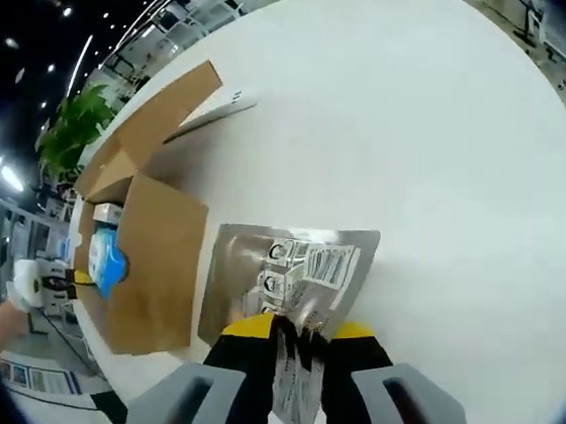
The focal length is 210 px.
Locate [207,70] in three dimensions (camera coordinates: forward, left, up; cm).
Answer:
(20.0, 9.0, 16.8)

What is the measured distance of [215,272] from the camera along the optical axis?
0.182 m

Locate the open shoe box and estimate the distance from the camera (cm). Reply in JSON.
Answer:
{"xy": [153, 268], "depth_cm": 15.6}

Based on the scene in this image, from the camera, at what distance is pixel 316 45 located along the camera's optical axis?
24.1 cm

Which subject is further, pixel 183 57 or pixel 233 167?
pixel 183 57

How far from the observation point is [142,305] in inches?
5.51

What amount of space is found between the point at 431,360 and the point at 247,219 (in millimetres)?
187

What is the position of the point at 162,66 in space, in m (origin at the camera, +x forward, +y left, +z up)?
(3.551, 2.868, 3.472)

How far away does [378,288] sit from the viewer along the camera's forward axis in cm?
12.5

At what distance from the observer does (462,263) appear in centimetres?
10.2

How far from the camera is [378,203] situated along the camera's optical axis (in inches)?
5.62

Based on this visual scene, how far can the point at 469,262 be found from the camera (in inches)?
3.92

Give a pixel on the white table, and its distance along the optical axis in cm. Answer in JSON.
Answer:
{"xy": [436, 126], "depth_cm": 13.6}

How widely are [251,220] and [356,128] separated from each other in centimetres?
12.3

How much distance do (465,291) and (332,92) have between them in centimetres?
21.6

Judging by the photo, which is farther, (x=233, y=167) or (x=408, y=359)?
(x=233, y=167)

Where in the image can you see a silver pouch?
(289, 268)

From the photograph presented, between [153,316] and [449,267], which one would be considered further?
[153,316]

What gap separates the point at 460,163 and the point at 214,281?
231 mm

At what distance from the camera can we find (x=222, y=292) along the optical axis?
168 mm
